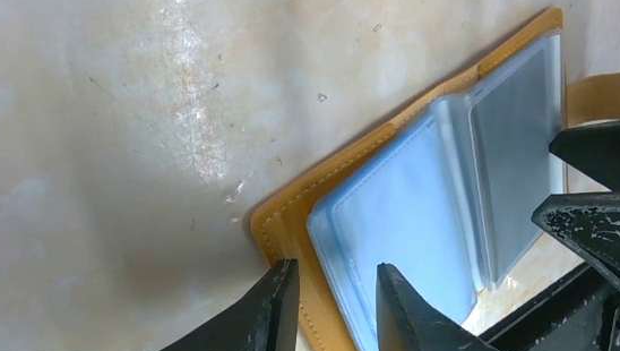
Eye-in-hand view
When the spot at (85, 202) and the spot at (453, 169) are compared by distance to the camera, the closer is the spot at (85, 202).
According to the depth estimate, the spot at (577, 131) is 20.7 centimeters from the camera.
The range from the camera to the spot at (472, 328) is 22.8 centimeters.
